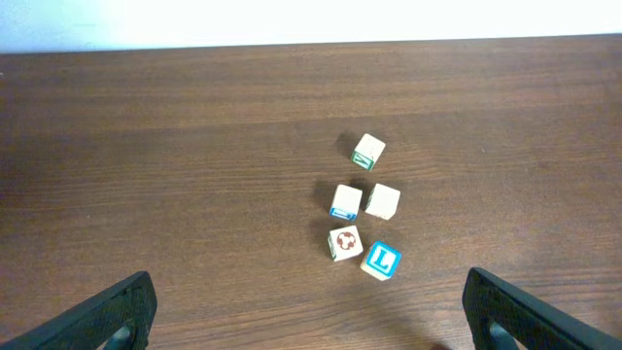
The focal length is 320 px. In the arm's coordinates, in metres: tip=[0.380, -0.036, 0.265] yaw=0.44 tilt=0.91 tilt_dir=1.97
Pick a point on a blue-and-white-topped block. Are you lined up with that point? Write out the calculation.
Blue-and-white-topped block: at (381, 262)
Spot straight below the gripper: (297, 316)
Gap right in the image ≈ 0.089 m
Gap up in the image ≈ 0.055 m
Image right, in the arm's axes = (cos(yaw), sin(yaw)) = (cos(0.44), sin(0.44)) = (0.905, 0.426)
Image up, in the arm's axes = (-sin(yaw), cos(yaw)) = (-0.426, 0.905)
Move = gap right * image right + gap up * image up = 0.089 * (0.905, 0.426) + 0.055 * (-0.426, 0.905) = (0.057, 0.088) m
Goal = tip + move = (0.380, -0.036) + (0.057, 0.088) = (0.437, 0.052) m
Distance to move = sqrt(0.057^2 + 0.088^2) = 0.105 m
Lined up (within 0.02 m)? 0.105 >= 0.02, so no
